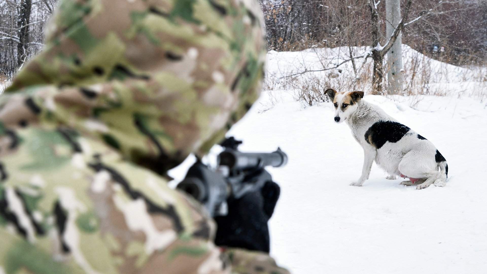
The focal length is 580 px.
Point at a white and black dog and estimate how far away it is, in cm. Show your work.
Position in the image: (389, 143)
Opposite edges: (325, 92), (444, 186)
Size in pixels = √((444 - 325)² + (186 - 92)²) = 152 px
Physical size ≈ 85.3 cm
Distance = focal length × physical size / size in pixels = 580 × 85.3 / 152 = 325.5 cm
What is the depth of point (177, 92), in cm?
107.8
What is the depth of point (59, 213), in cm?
101.0
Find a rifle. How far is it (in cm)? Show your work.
Position in the image: (229, 176)
Opposite edges: (188, 193), (285, 153)
Size in pixels = √((285 - 188)² + (193 - 153)²) = 105 px
Physical size ≈ 21.8 cm
Distance = focal length × physical size / size in pixels = 580 × 21.8 / 105 = 120.4 cm
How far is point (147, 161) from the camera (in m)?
1.090
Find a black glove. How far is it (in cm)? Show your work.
Position in the image: (249, 220)
Opposite edges: (227, 246), (276, 184)
Size in pixels = √((276 - 227)² + (246 - 184)²) = 79 px
Physical size ≈ 17.0 cm
Distance = focal length × physical size / size in pixels = 580 × 17.0 / 79 = 124.8 cm
